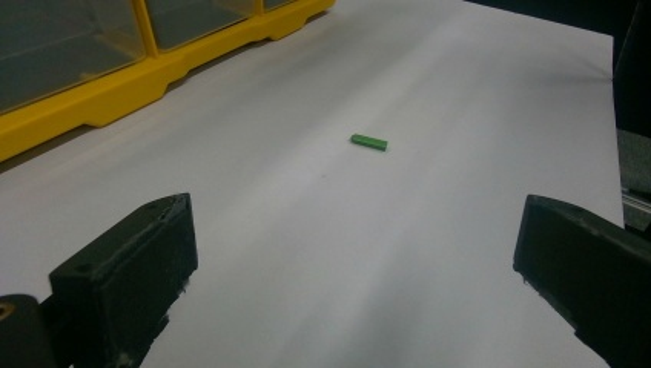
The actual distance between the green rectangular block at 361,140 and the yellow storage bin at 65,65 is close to 7.6 inches.
